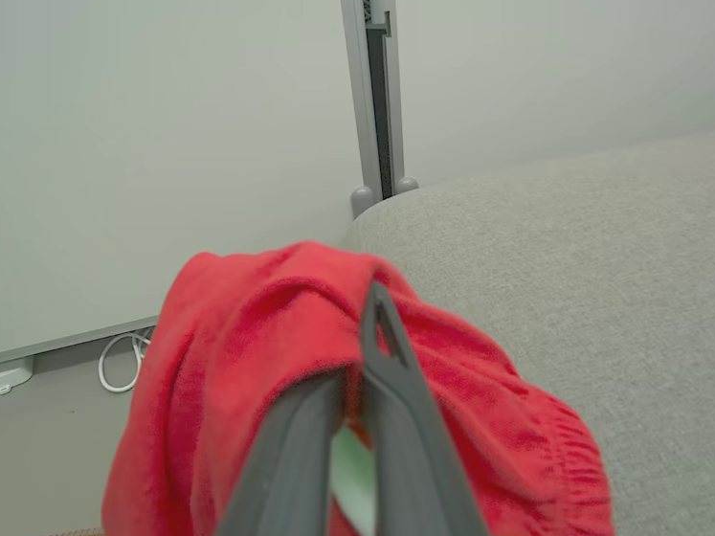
Of the surface at column 369, row 189 and the surface at column 512, row 304, the one in front from the camera's view is the surface at column 512, row 304.
Measured from the camera, the surface at column 35, row 251 is 70.7 cm away.
From where the picture was taken, the surface at column 76, row 404 is about 77.3 cm away.
Comparing the surface at column 662, row 515 with the surface at column 496, row 54, the nearer to the camera is the surface at column 662, row 515.
The estimated distance from the surface at column 35, row 251 to the surface at column 650, row 216 is 80.2 cm.
The scene depth at the surface at column 650, row 216 is 36.9 cm.
